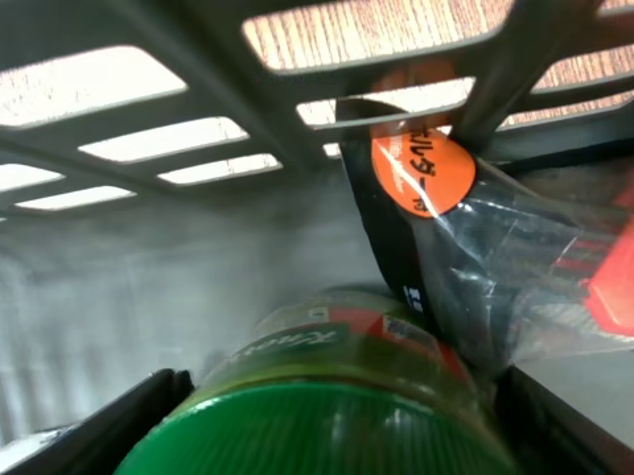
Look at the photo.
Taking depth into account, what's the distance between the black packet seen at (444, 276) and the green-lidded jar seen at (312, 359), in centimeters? 3.4 centimeters
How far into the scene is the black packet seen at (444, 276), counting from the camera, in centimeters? 8.7 centimeters
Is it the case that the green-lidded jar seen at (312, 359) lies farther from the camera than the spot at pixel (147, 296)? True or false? false
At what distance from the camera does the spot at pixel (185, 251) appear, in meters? 0.125 meters
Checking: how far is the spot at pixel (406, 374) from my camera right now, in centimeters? 7.0 centimeters
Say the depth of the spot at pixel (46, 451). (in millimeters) 63 millimeters
